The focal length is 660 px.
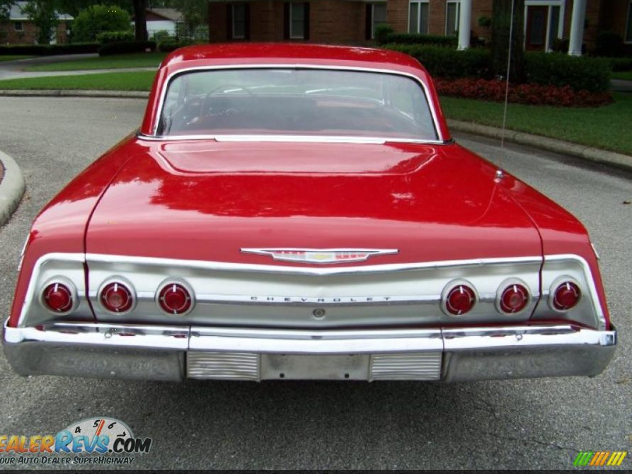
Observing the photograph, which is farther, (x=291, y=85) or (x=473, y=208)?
(x=291, y=85)

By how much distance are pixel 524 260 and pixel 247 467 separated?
1.33 meters

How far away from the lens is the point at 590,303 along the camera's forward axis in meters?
2.43

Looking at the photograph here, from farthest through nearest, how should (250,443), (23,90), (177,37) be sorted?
(177,37)
(23,90)
(250,443)

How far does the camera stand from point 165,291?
90.1 inches

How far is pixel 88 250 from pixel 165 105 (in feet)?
5.10

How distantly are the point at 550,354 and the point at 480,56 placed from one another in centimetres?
1425

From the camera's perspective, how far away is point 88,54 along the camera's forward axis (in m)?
43.6

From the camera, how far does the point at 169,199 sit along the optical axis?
2.53 m

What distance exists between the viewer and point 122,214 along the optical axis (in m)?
2.40

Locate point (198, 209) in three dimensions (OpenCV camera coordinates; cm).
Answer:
(-43, -10, 242)

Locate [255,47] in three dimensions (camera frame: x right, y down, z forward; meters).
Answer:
(-0.36, -1.15, 3.99)

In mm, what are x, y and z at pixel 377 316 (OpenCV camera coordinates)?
(222, 287, 2389)

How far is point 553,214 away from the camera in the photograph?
8.50ft

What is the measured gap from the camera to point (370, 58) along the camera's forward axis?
153 inches

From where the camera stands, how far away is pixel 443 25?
32.9 metres

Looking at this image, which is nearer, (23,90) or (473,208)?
(473,208)

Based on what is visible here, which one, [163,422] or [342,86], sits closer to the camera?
[163,422]

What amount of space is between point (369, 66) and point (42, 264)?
2.24m

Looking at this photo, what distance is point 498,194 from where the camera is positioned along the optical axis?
2.80 meters

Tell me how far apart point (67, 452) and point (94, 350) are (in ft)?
2.20

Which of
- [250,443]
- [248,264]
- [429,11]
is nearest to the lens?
[248,264]

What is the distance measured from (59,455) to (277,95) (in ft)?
6.97
